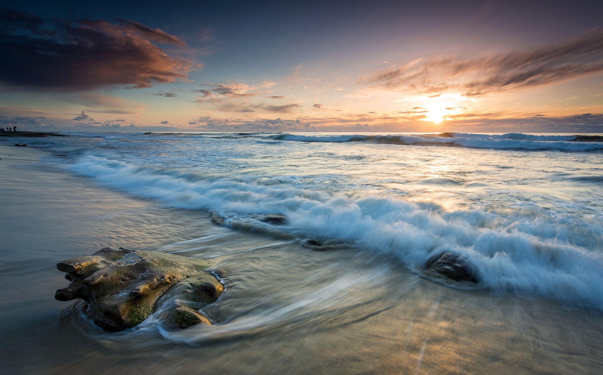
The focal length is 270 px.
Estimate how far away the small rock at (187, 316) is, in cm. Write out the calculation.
Edges: (164, 321), (204, 315)
Real size ≈ 32.1 cm
Size in the image = √((204 − 164)² + (321 − 315)²) = 40 px
Distance from the camera = focal length × real size / size in the image = 270 × 32.1 / 40 = 216.7 cm
